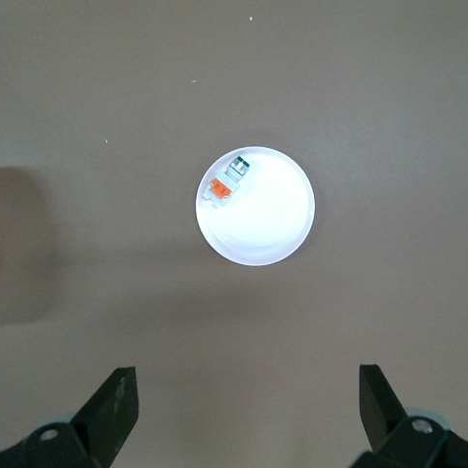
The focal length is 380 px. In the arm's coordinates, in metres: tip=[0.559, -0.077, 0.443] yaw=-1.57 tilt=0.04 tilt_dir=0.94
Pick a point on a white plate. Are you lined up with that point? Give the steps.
White plate: pixel (263, 223)
Going straight down, the gripper lands at: (272, 247)
Offset right in the picture ≈ -0.013 m
Offset up in the picture ≈ 0.037 m
Picture right, in the arm's axes = (cos(yaw), sin(yaw)) = (cos(-1.57), sin(-1.57)) = (0.001, -1.000)
Picture up, in the arm's axes = (-sin(yaw), cos(yaw)) = (1.000, 0.001)
Move = offset right × picture right + offset up × picture up = -0.013 × (0.001, -1.000) + 0.037 × (1.000, 0.001) = (0.037, 0.013) m
Target = tip + move = (0.559, -0.077) + (0.037, 0.013) = (0.596, -0.064) m
Distance to move = √(0.037² + 0.013²) = 0.039 m
Lined up (within 0.02 m)? 0.039 ≥ 0.02, so no
